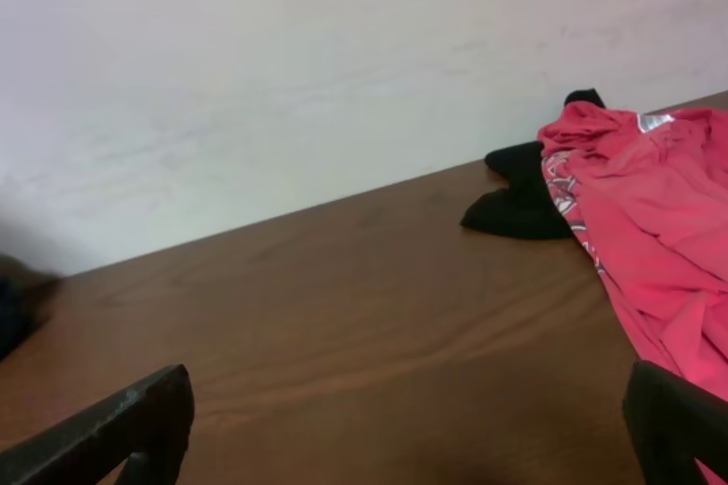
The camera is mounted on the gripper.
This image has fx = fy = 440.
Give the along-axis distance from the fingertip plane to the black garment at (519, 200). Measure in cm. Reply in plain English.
Projected onto the approach axis, the distance from the fingertips to the black garment at (519, 200) comes to 37.3 cm.
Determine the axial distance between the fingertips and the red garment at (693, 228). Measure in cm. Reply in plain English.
In the gripper's forward direction, the gap from the tips to the red garment at (693, 228) measures 24.9 cm.
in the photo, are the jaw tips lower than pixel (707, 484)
No.
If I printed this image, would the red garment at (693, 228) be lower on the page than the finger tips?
No.
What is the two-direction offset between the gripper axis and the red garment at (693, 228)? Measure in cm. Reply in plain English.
In the gripper's own frame, pointing the fingers straight at the red garment at (693, 228) calls for a shift of 22.7 cm right and 6.6 cm down.
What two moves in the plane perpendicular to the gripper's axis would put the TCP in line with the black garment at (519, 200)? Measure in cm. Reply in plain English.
To line the gripper up with the black garment at (519, 200) in its own frame, it should move 11.9 cm right and 8.6 cm down.
